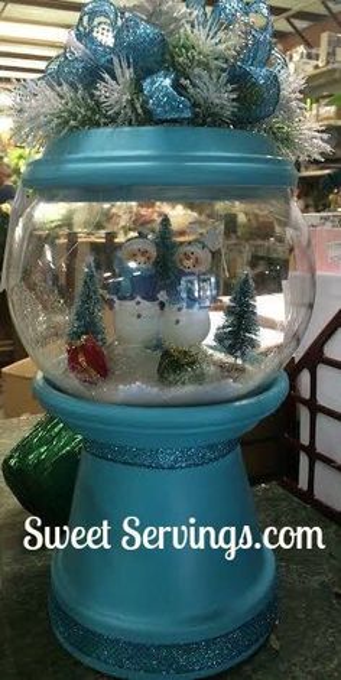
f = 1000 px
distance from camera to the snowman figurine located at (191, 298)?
~28.4 inches
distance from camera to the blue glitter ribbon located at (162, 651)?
~28.8 inches
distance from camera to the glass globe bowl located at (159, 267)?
~28.4 inches
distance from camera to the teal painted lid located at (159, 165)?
~26.0 inches
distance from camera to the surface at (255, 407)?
~28.1 inches
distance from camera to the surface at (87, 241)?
~29.7 inches
